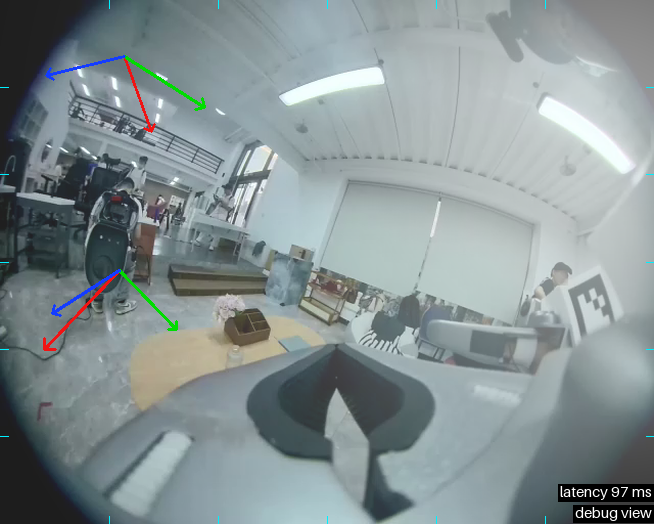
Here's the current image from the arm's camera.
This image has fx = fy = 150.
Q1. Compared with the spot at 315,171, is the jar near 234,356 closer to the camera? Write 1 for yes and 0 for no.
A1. 1

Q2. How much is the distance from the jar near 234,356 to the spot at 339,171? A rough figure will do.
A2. About 3.1 m, straight-line.

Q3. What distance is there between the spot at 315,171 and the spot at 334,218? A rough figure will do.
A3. Straight line: 1.1 m.

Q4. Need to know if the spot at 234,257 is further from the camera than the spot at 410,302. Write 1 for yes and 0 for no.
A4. 1

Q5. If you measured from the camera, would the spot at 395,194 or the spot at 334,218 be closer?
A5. The spot at 395,194, it seems.

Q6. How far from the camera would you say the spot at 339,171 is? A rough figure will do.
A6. Maybe 2.6 m.

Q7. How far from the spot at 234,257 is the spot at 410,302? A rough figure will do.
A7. They're about 3.5 m apart.

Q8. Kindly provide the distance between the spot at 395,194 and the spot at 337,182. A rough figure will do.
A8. Close to 1.1 m.

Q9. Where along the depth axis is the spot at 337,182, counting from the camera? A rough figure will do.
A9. The spot at 337,182 sits about 2.7 m away.

